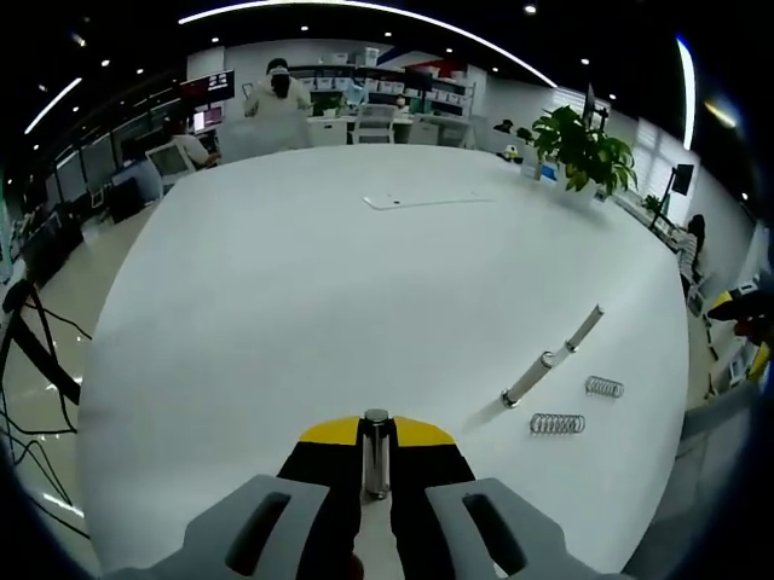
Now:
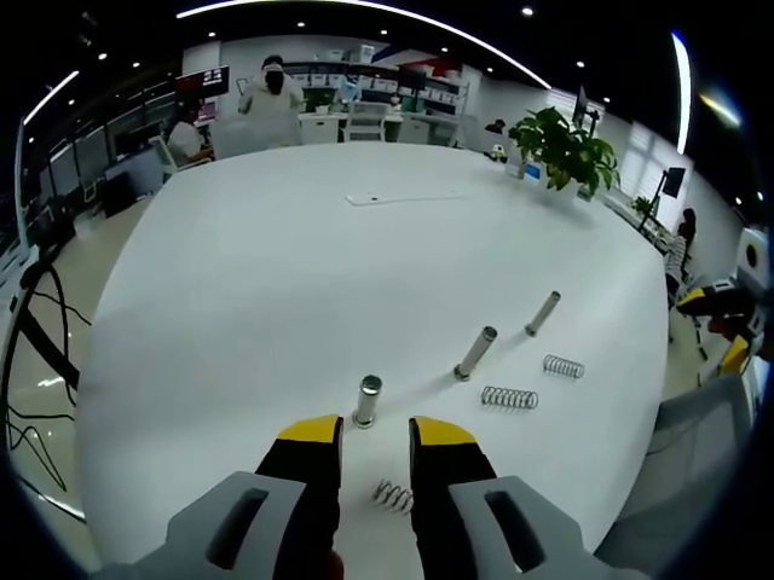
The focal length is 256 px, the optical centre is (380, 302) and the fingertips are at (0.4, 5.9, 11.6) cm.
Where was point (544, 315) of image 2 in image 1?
[586, 331]
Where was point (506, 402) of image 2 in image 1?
[553, 429]
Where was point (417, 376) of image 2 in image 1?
[458, 402]
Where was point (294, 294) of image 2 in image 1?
[313, 310]
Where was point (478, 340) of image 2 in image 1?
[533, 366]
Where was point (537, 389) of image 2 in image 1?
[582, 412]
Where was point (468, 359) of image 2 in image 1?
[519, 385]
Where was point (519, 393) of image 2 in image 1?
[566, 418]
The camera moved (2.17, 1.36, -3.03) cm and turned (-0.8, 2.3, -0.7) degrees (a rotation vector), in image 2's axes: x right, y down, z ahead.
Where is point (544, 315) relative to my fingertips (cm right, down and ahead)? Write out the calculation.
Match in image 1: (586, 331)
Lens distortion: too large to triangulate
Depth ≈ 22.9 cm
Right of the camera ≈ 17.2 cm
Down from the camera ≈ 1.4 cm
From the fingertips = (right, down, depth) − fingertips = (17.2, 1.4, 22.9) − (0.4, 5.9, 11.6) = (16.8, -4.5, 11.3) cm
Between the fingers? no
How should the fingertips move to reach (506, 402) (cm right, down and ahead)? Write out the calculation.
Match in image 1: (553, 429)
Lens distortion: too large to triangulate
Depth ≈ 19.1 cm
Right of the camera ≈ 10.9 cm
Down from the camera ≈ 8.8 cm
From the fingertips = (right, down, depth) − fingertips = (10.9, 8.8, 19.1) − (0.4, 5.9, 11.6) = (10.5, 2.9, 7.5) cm
Between the fingers? no
